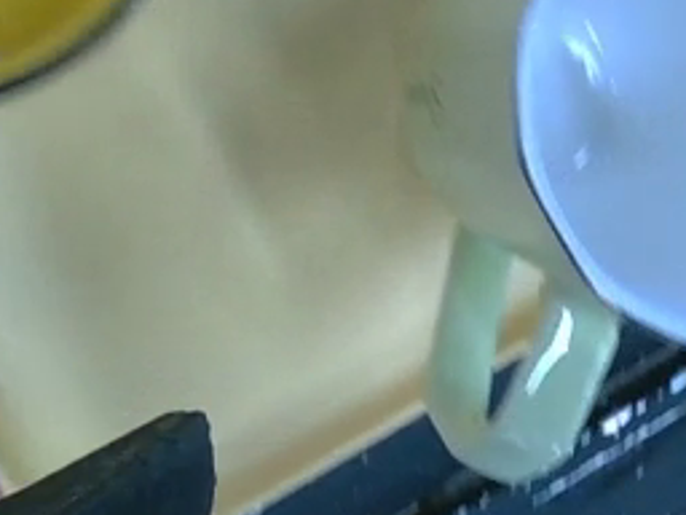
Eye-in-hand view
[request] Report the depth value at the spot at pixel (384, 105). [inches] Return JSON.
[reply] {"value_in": 10.4}
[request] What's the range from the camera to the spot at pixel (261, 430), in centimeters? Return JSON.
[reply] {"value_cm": 27.1}
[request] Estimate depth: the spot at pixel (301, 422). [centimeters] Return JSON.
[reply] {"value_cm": 27.3}
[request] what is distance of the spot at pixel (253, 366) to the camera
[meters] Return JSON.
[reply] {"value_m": 0.268}
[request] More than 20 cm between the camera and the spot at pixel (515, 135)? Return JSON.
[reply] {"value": false}
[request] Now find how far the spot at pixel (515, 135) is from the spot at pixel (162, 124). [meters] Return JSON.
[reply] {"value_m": 0.117}
